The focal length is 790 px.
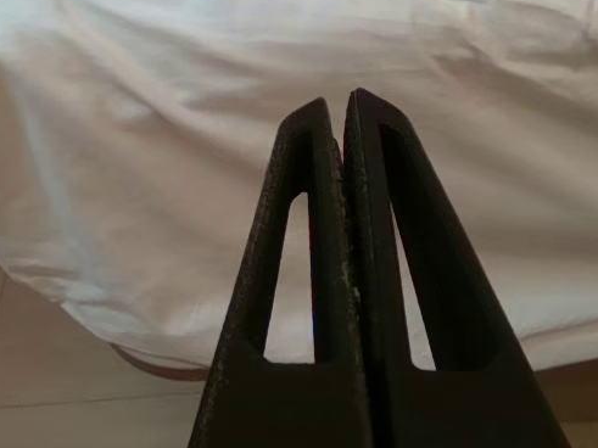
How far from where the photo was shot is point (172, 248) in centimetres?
50.0

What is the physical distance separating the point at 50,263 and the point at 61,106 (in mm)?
138

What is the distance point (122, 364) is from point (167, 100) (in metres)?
0.54

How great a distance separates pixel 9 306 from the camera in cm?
97.5

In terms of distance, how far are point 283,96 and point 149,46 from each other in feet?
0.26

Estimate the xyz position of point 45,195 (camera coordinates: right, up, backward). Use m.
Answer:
(-0.157, 0.018, -0.485)

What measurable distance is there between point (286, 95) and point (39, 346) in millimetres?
620

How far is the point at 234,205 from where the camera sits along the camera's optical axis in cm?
48.4

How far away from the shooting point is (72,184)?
1.546ft

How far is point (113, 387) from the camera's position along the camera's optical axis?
0.90m

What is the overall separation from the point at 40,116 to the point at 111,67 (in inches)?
2.00

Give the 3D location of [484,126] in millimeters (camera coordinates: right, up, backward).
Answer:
(104, 56, -451)

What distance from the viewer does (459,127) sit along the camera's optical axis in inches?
17.75

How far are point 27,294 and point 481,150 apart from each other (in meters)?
0.70

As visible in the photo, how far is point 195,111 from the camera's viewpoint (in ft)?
1.46

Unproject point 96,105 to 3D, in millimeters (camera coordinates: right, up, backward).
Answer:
(-115, 68, -441)

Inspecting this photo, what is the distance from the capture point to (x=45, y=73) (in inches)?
16.94

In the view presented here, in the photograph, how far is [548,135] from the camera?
1.498 ft
